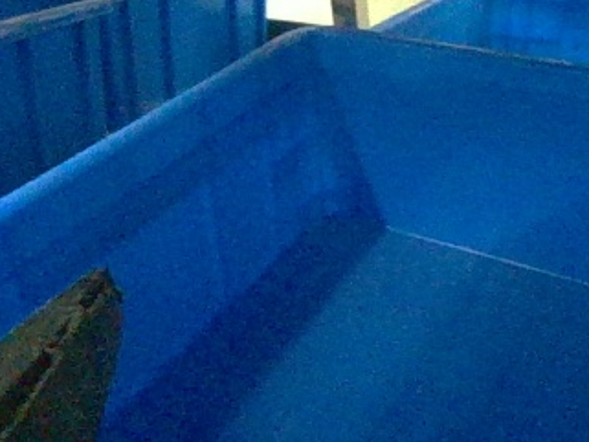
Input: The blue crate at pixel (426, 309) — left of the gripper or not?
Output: nope
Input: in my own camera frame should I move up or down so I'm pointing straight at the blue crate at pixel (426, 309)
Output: down
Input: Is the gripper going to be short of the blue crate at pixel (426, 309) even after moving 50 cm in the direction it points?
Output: nope
